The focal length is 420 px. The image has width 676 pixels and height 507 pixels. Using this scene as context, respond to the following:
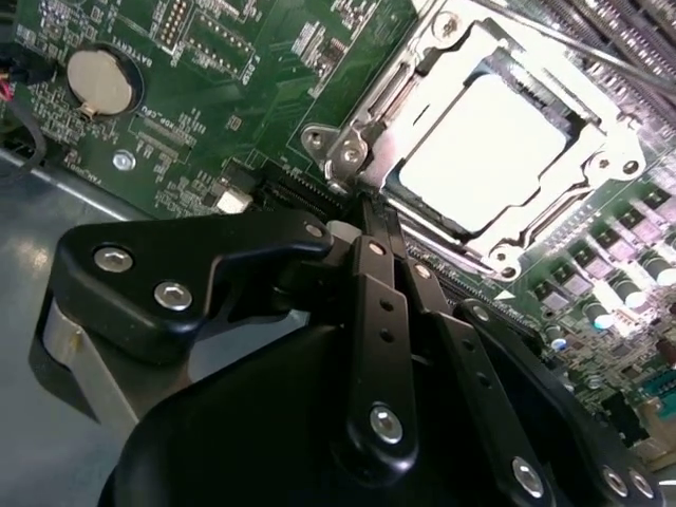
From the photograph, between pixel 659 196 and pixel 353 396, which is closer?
pixel 353 396

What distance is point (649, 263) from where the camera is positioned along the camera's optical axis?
0.539 feet

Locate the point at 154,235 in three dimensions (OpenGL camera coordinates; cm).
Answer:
(-3.8, 0.3, -8.6)

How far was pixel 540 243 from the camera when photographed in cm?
16.3

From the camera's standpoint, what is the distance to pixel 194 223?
0.095 m

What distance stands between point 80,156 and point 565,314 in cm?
20.6

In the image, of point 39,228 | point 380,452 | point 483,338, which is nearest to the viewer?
point 380,452

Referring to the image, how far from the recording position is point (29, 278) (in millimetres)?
173

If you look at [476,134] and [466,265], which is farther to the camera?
[466,265]

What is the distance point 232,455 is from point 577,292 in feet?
0.509

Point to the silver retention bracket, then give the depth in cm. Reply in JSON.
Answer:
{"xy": [353, 149], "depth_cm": 14.0}

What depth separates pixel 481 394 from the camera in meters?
0.080

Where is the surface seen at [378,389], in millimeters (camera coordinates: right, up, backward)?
(7, -24, -71)

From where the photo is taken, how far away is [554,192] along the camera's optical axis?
146 millimetres

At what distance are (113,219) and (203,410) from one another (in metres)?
0.118

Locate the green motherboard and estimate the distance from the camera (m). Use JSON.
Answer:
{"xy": [243, 95], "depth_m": 0.138}

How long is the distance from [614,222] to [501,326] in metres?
0.076

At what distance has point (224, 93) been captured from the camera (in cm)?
13.8

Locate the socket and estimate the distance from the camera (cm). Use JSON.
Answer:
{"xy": [496, 149], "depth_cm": 13.5}

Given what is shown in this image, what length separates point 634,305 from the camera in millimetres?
167
